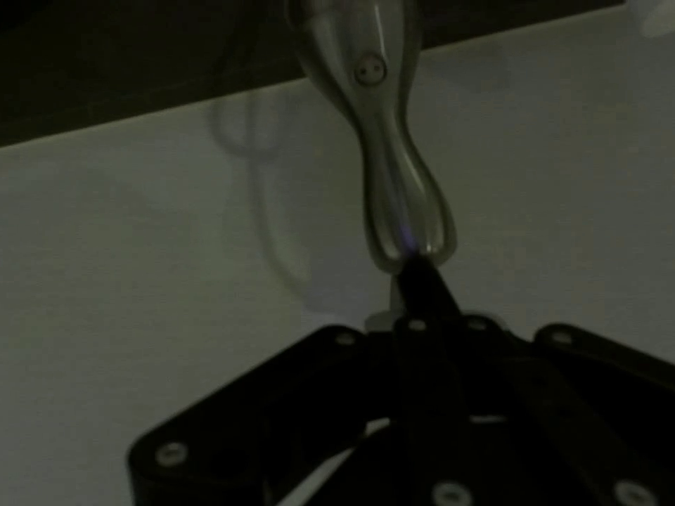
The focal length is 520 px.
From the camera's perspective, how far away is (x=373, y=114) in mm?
172

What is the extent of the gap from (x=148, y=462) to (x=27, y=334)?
0.27 meters

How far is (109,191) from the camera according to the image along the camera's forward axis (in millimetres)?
308

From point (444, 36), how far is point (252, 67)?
0.11m

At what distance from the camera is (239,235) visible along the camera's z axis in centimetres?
30.2

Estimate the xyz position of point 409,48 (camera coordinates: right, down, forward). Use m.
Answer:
(0.025, -0.070, 0.178)

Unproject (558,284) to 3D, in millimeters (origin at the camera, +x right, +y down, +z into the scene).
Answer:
(122, 18, 288)

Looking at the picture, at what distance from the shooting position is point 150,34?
30.3 centimetres

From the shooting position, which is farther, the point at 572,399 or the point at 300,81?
the point at 300,81

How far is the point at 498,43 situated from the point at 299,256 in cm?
16.8

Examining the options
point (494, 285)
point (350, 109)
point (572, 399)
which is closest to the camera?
point (572, 399)

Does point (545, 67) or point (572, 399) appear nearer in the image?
point (572, 399)

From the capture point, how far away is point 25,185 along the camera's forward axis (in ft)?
1.02

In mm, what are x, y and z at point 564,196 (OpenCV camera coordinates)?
(127, -32, 292)

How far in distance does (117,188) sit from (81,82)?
0.217ft

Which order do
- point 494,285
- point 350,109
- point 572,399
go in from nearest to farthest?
point 572,399 → point 350,109 → point 494,285

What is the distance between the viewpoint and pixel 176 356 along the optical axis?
11.74 inches

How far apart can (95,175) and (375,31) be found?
0.694ft

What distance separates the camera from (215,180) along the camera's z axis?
0.30m

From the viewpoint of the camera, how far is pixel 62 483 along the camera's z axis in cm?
29.6

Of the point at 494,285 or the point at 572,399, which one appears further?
the point at 494,285

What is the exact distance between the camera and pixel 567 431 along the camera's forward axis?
84 mm

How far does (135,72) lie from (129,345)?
0.16m
